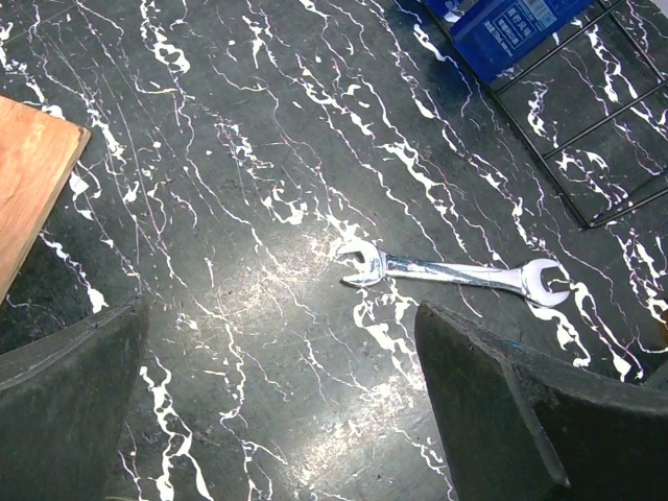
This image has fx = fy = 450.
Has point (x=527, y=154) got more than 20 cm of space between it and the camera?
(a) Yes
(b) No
(a)
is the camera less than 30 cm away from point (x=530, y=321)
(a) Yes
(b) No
(b)
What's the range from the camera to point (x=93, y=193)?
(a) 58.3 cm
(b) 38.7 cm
(b)
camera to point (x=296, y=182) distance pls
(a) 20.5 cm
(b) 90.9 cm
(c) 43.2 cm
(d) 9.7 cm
(c)
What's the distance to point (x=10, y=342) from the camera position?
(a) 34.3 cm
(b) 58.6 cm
(a)
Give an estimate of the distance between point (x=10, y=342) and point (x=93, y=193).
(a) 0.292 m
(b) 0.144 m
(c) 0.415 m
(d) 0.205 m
(b)
